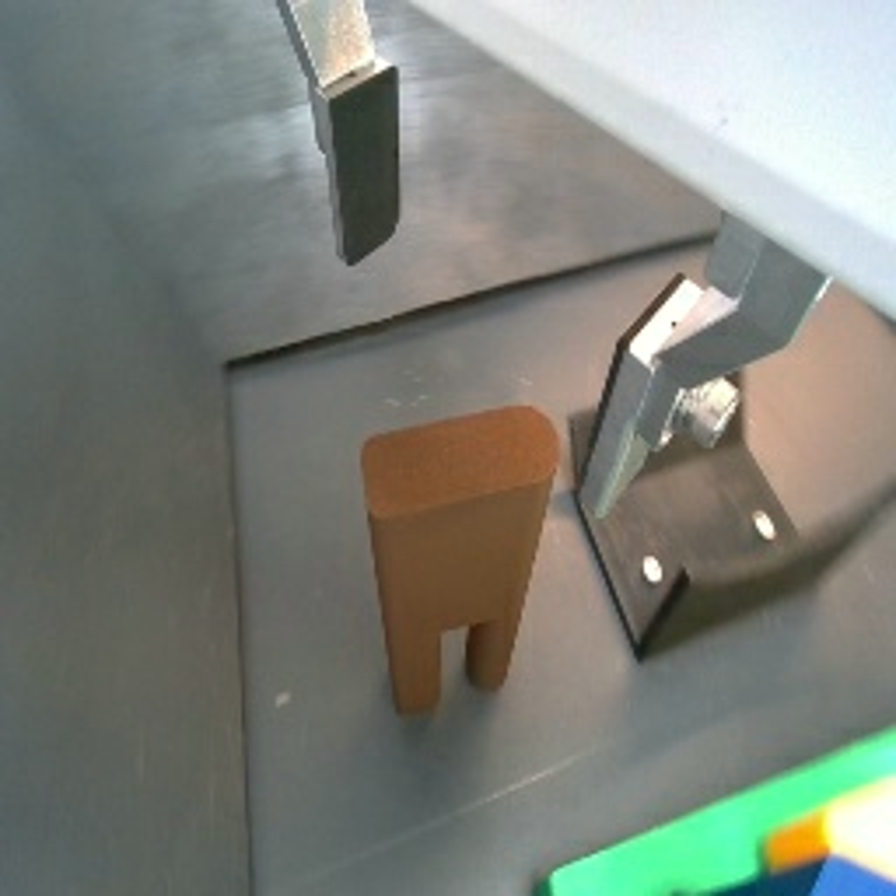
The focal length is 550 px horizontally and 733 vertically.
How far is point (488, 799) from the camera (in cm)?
26.7
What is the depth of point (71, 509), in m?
0.252
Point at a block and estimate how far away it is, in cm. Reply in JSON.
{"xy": [456, 509], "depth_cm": 16.9}
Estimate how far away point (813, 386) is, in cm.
38.7
